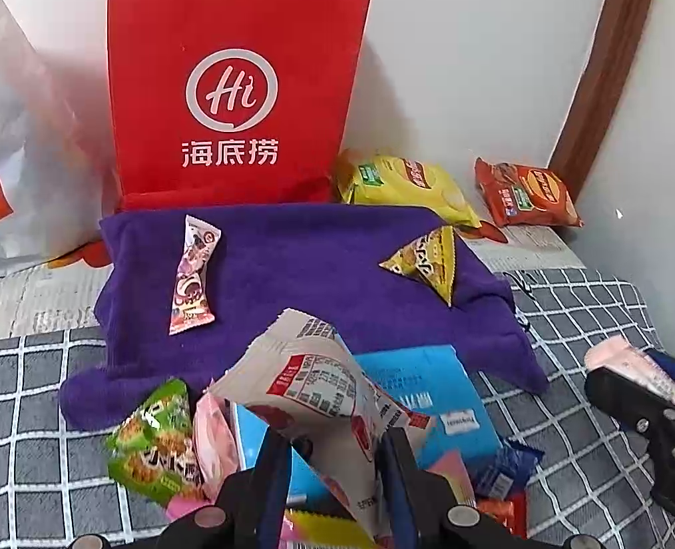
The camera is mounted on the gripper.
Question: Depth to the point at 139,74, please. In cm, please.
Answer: 30.3 centimeters.

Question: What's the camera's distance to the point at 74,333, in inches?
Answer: 11.1 inches.

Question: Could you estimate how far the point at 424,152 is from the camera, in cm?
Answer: 59.4 centimeters.

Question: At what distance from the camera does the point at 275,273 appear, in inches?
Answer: 15.2 inches.

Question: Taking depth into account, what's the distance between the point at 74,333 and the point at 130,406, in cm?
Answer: 10.5 centimeters.

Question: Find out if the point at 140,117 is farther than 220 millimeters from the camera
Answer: Yes.

